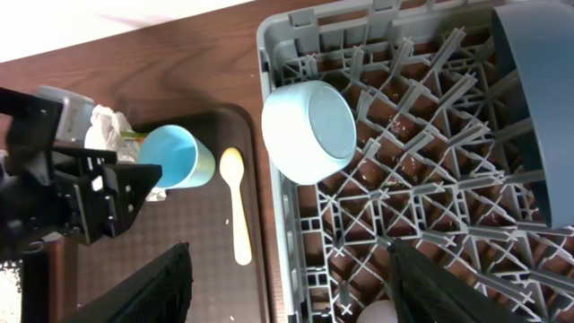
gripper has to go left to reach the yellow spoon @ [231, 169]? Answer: Yes
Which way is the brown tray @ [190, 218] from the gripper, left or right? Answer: left
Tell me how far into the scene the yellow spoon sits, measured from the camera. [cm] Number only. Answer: 40.8
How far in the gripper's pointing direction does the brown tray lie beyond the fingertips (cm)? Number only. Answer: 26.8
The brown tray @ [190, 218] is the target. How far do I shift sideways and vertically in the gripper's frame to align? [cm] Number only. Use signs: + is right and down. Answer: -13.4, 17.5
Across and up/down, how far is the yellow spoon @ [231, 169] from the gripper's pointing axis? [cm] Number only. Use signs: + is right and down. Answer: -7.5, 11.0
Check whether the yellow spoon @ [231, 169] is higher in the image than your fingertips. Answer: Yes
